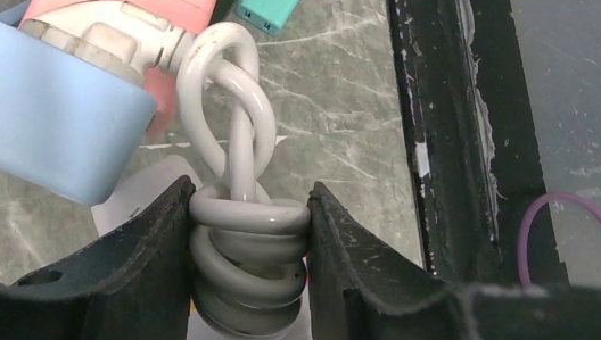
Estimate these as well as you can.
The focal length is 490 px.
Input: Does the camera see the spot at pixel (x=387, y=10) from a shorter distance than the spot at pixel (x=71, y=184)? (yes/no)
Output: no
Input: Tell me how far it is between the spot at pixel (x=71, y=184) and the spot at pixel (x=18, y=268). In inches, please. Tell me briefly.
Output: About 11.3in, straight-line.
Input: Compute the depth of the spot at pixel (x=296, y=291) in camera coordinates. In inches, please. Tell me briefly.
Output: 5.0in.
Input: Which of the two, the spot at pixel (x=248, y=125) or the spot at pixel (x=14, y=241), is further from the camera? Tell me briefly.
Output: Probably the spot at pixel (x=14, y=241).
